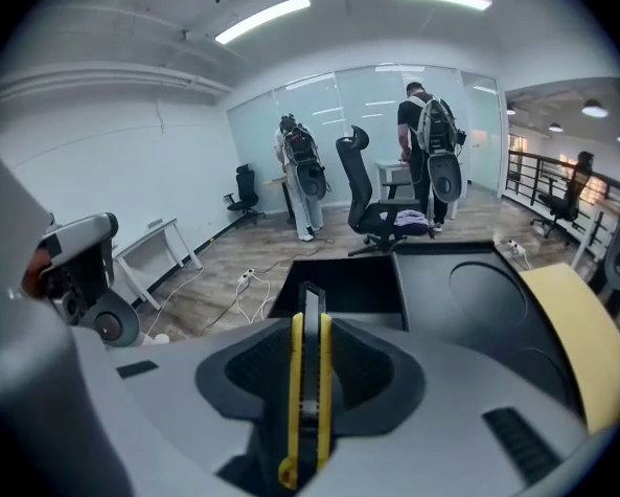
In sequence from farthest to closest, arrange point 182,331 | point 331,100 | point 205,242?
1. point 205,242
2. point 331,100
3. point 182,331

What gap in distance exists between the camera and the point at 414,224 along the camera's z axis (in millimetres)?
884

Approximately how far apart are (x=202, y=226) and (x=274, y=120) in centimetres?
228.2

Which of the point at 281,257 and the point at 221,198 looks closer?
the point at 281,257

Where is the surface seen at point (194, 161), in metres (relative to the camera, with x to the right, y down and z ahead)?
(-1.988, -1.479, 2.147)

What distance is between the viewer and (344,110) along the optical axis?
6.537ft

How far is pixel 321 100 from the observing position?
1.981m

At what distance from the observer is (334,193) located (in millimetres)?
2782

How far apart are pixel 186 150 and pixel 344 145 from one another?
2.704 m

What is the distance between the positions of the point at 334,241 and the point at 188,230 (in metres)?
2.294

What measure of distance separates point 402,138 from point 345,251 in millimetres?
1276

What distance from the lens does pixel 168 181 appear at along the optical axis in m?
1.792

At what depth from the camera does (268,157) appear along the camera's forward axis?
8.932ft

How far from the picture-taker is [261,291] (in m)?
1.351

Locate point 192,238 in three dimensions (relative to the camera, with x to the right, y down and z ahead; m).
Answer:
(-1.945, -0.159, 2.274)

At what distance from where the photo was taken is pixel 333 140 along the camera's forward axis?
2.308 metres

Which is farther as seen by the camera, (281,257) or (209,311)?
(281,257)

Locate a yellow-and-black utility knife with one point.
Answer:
[307,394]
